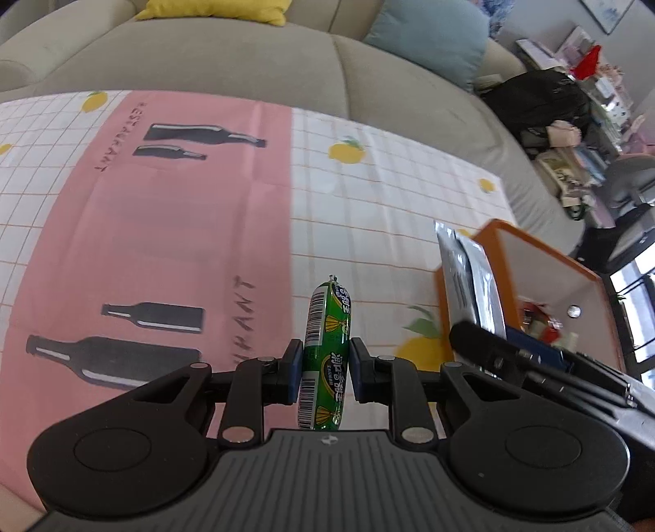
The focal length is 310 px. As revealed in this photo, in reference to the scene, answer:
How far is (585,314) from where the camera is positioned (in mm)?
373

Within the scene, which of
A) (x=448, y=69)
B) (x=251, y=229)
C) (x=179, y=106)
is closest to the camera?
(x=251, y=229)

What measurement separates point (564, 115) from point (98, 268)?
1.30m

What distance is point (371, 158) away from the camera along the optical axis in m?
0.46

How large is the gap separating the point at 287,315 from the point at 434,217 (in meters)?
0.28

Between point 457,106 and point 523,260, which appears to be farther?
point 457,106

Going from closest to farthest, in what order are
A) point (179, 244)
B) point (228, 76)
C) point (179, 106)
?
point (179, 244) → point (179, 106) → point (228, 76)

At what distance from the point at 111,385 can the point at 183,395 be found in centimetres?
19.1

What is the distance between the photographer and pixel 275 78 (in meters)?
0.50

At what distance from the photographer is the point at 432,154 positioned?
543 millimetres

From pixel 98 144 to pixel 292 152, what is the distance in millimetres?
279

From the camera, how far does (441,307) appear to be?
0.35 meters

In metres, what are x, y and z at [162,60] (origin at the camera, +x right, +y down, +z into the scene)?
(-0.332, -0.424, 0.428)

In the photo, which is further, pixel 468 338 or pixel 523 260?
pixel 523 260

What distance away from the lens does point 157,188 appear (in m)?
0.30

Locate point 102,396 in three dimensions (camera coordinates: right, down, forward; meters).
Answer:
(-0.186, 0.101, 0.183)

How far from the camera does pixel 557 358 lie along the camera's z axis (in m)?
0.14

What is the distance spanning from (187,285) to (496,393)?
259mm

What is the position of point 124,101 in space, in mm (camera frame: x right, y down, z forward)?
(-329, -276, 349)

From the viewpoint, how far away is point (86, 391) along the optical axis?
17.9cm

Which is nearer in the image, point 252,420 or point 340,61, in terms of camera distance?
point 252,420

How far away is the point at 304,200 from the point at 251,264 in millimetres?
113

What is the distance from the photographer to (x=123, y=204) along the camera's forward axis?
27.2cm
